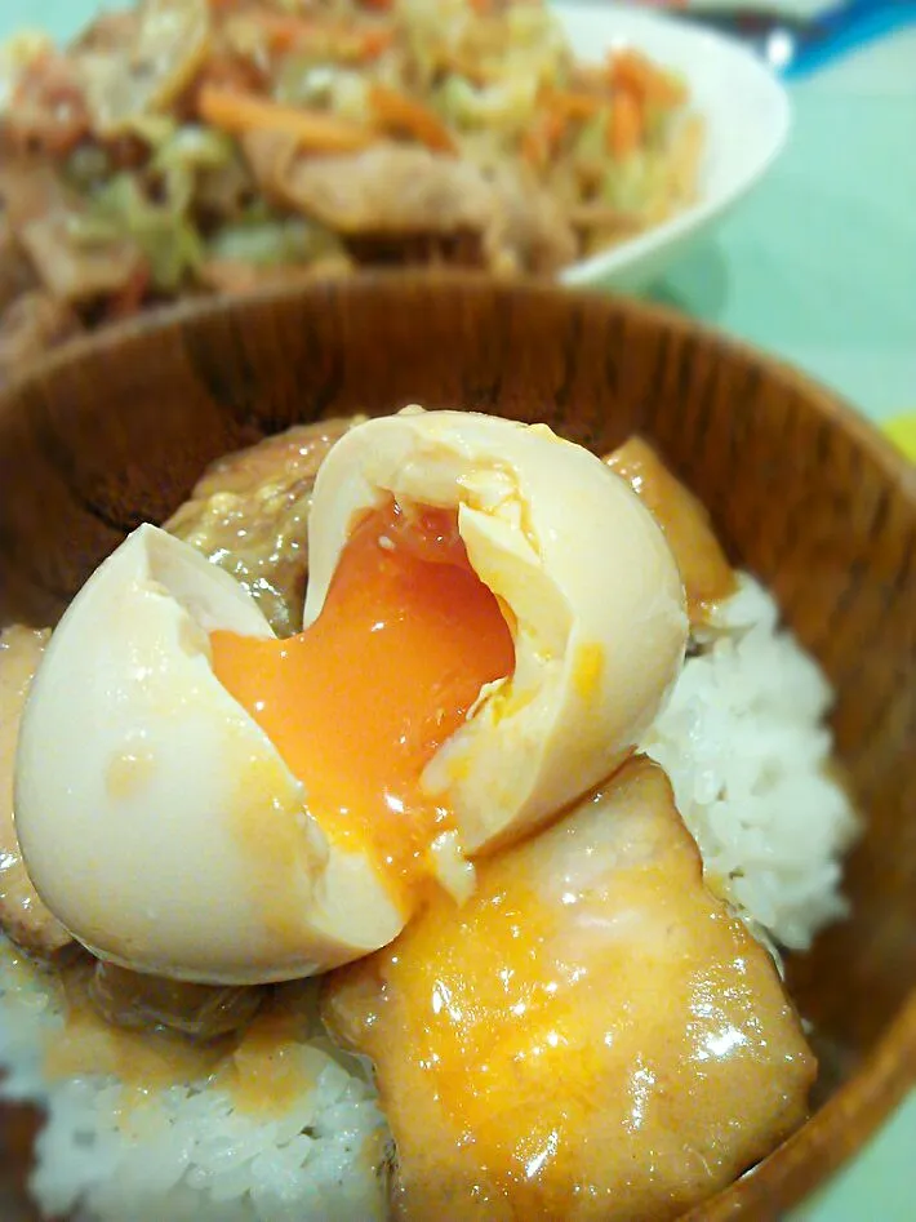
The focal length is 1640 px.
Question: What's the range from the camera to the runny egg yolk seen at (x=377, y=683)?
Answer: 0.168 metres

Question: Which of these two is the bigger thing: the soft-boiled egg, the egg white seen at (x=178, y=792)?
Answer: The soft-boiled egg

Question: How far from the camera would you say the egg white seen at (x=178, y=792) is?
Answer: 0.151 metres

